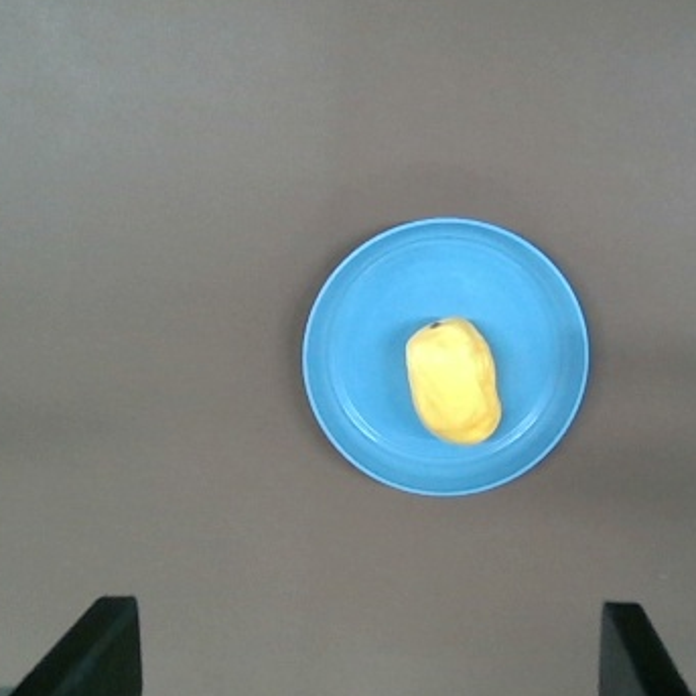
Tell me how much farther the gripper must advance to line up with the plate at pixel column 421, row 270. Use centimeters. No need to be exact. 39
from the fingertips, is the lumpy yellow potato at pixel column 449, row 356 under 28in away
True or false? True.
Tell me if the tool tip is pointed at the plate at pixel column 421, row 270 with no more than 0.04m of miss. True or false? False.
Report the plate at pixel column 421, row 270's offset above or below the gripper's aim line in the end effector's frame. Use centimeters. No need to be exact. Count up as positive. 6
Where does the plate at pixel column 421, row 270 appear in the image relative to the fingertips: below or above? Above.
